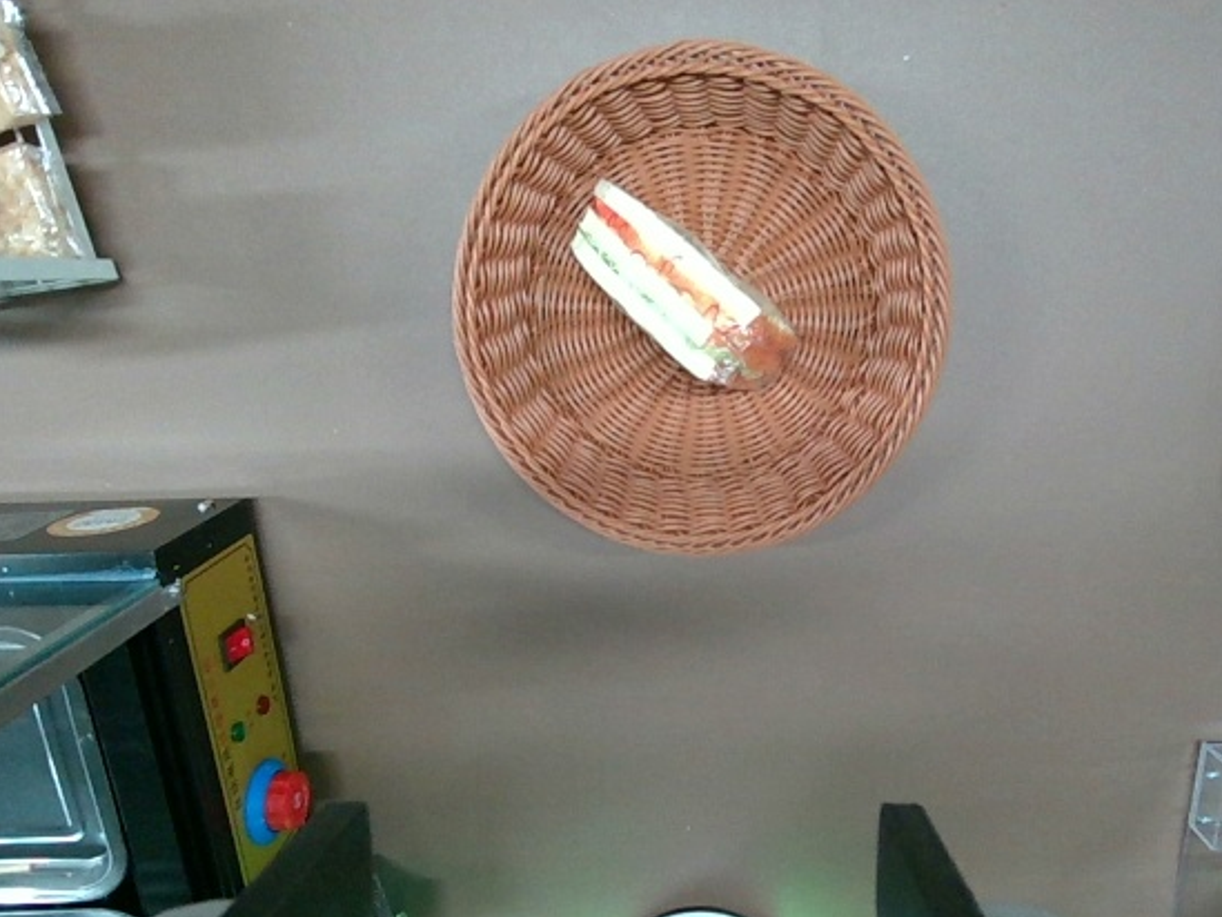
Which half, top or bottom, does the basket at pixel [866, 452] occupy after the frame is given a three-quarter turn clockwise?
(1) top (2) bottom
(1)
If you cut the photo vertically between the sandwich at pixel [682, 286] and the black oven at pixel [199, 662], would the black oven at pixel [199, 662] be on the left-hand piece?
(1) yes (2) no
(1)
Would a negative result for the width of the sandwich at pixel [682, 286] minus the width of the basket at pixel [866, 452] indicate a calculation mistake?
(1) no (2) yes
(1)
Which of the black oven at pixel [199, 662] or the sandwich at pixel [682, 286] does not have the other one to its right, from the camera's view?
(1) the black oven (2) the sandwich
(2)
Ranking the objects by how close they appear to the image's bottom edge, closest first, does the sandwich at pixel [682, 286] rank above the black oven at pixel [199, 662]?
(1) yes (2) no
(2)
